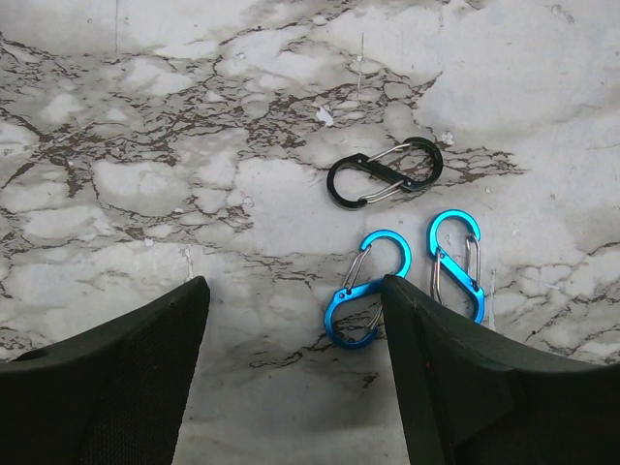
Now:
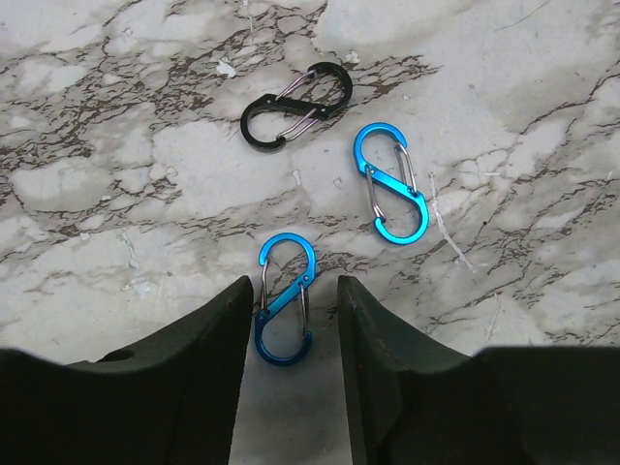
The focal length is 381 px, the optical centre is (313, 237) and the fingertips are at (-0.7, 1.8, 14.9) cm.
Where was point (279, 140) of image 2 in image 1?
[360, 202]
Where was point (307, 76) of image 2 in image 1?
[402, 146]
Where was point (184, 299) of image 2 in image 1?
[228, 330]
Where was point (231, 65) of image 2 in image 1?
[330, 114]
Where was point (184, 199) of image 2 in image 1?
[253, 232]
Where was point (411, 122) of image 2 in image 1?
[487, 216]
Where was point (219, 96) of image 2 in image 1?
[312, 141]
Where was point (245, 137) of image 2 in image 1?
[329, 188]
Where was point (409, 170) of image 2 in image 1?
[476, 262]
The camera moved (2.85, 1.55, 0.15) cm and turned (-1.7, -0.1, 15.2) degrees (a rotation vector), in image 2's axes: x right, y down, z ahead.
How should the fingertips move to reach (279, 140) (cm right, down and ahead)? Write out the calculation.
Match in image 1: (360, 202)
Lens distortion: small
Without the rotation = (360, 202) rotated by (1.7, 0.1, -15.2) degrees = (348, 179)
Shift in x = 348 - 279 = 69 px
Pixels from centre = 348 - 313 = 35 px
Depth = (focal length * move right - pixels from centre * move ahead) / shift = (381 * 2.85 - 35 * 0.15) / 69 = (1085.85 - 5.25) / 69 = 1080.6 / 69 = 15.7 cm
Right of the camera = (x - centre x) * depth / focal length = (279 - 313) * 15.7 / 381 = -1.4 cm
Down from the camera = (y - centre y) * depth / focal length = (140 - 237) * 15.7 / 381 = -4.0 cm
From the fingertips = (right, down, depth) - fingertips = (-1.4, -4.0, 15.7) - (-0.7, 1.8, 14.9) = (-0.7, -5.8, 0.8) cm
Between the fingers? no
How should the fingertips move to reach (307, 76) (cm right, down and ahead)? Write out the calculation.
Match in image 1: (402, 146)
Lens distortion: small
Without the rotation = (402, 146) rotated by (1.7, 0.1, -15.2) degrees = (375, 114)
Shift in x = 375 - 307 = 68 px
Pixels from centre = 375 - 313 = 62 px
Depth = (focal length * move right - pixels from centre * move ahead) / shift = (381 * 2.85 - 62 * 0.15) / 68 = (1085.85 - 9.3) / 68 = 1076.55 / 68 = 15.8 cm
Right of the camera = (x - centre x) * depth / focal length = (307 - 313) * 15.8 / 381 = -0.2 cm
Down from the camera = (y - centre y) * depth / focal length = (76 - 237) * 15.8 / 381 = -6.7 cm
From the fingertips = (right, down, depth) - fingertips = (-0.2, -6.7, 15.8) - (-0.7, 1.8, 14.9) = (0.5, -8.5, 0.9) cm
Between the fingers? no
